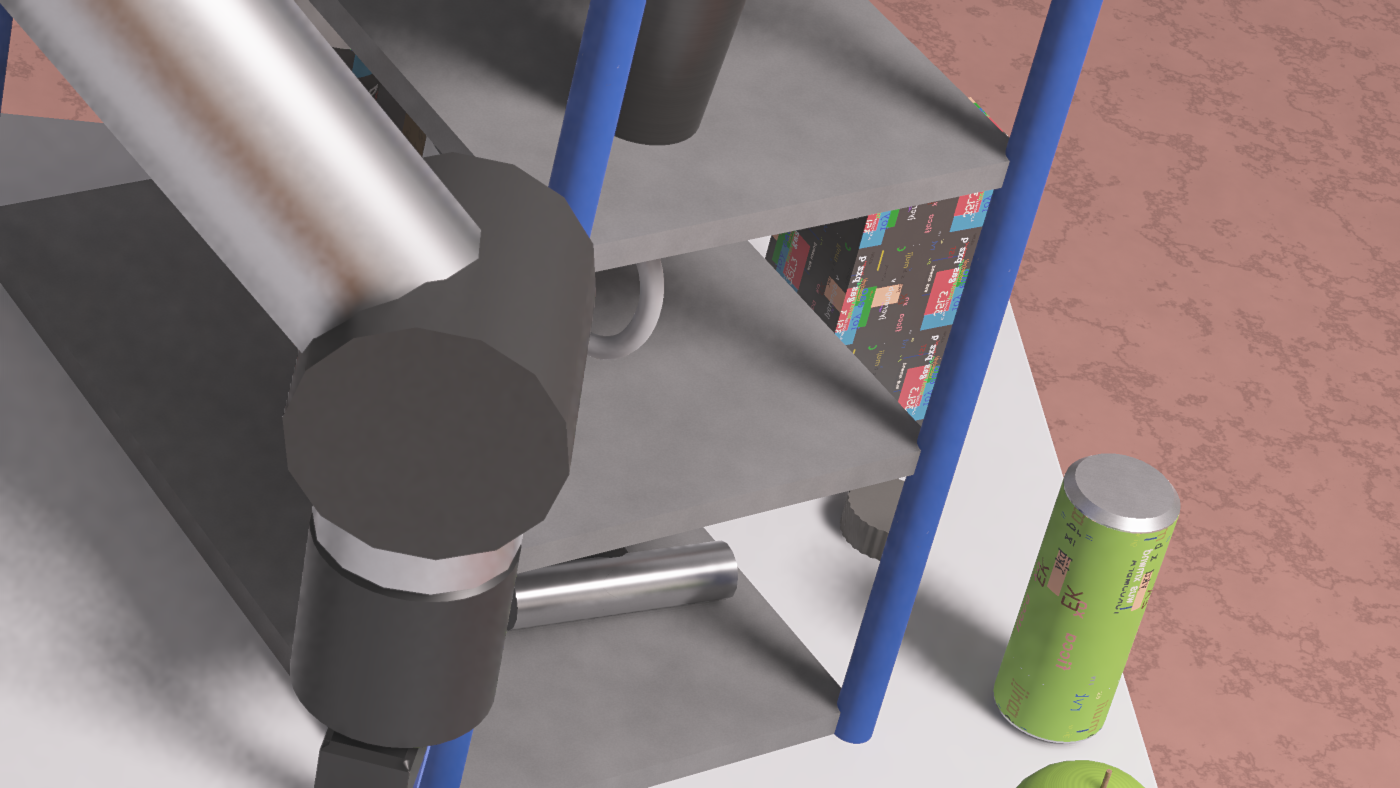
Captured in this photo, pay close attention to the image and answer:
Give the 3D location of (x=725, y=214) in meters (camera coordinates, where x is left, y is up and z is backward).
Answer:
(-0.010, 0.069, -1.619)

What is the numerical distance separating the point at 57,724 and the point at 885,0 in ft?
8.289

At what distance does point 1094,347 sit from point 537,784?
2065 mm

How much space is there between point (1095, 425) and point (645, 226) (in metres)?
2.139

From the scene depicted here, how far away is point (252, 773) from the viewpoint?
70.09 inches

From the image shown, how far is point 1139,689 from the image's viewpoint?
3.428 metres

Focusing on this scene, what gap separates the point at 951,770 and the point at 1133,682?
1.579 m

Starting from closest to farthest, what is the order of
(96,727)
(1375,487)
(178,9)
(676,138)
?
(178,9) < (676,138) < (96,727) < (1375,487)

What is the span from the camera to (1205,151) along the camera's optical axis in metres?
4.106

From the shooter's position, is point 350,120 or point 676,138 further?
point 676,138

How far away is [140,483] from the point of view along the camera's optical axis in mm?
1916

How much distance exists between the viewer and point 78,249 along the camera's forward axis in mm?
2023

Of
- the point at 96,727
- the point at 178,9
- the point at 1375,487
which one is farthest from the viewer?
the point at 1375,487

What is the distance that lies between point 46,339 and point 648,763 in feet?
1.240

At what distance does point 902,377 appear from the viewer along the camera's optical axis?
2010 millimetres

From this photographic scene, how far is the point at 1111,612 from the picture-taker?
1853 millimetres

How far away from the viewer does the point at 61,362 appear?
77.58 inches

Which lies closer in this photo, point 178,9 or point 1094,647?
point 178,9

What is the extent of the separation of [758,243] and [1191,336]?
5.671 ft

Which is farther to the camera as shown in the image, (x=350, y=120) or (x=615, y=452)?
(x=615, y=452)

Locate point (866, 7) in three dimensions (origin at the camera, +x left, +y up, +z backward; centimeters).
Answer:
(-7.0, 16.2, -176.3)

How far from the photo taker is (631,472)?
1728mm

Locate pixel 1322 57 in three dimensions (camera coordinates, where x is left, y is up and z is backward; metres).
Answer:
(-0.638, 0.345, -4.297)
